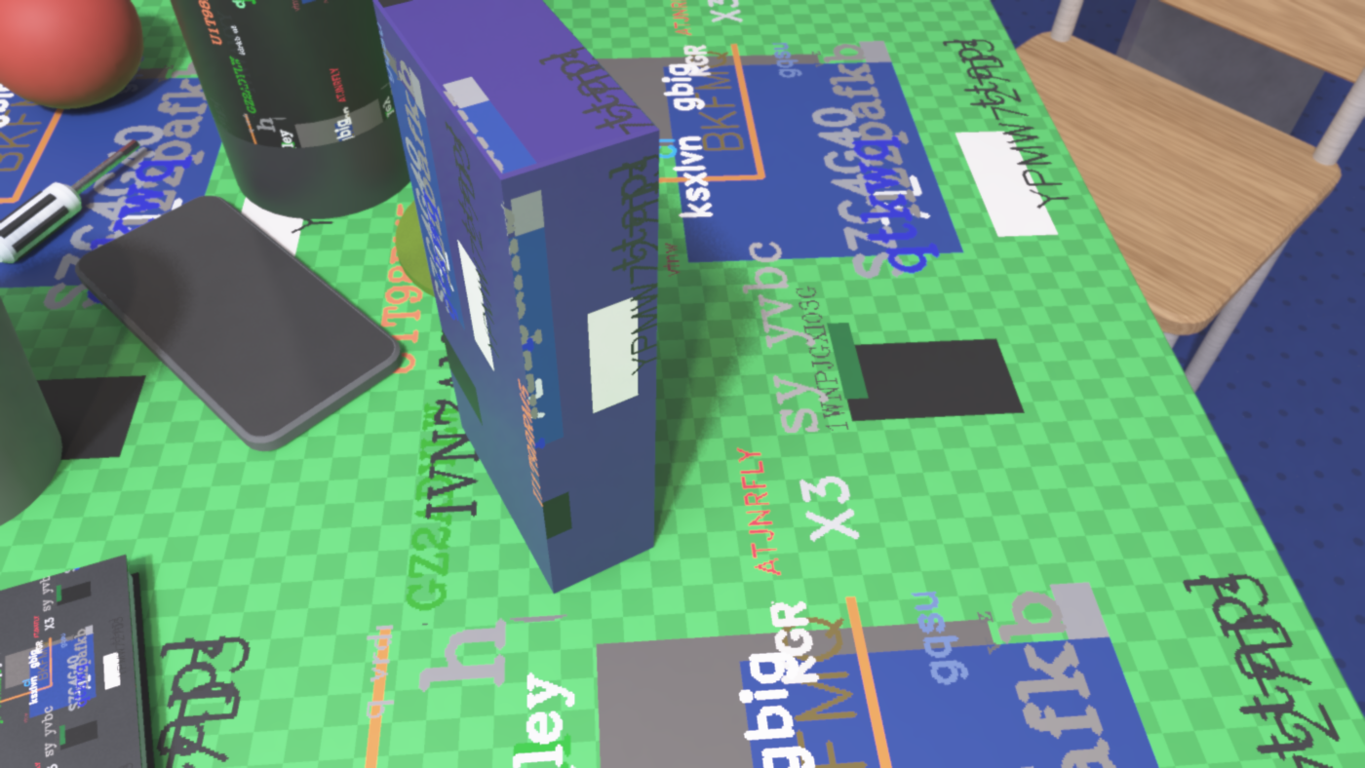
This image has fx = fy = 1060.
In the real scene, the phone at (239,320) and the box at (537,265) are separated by 9.1 inches, point to point.
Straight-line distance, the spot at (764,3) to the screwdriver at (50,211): 15.3 inches.
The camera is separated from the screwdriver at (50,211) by 18.3 inches.
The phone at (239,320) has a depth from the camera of 17.0 inches.
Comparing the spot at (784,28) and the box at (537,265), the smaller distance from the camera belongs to the box at (537,265).
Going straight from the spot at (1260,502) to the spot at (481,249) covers 61.7 inches.
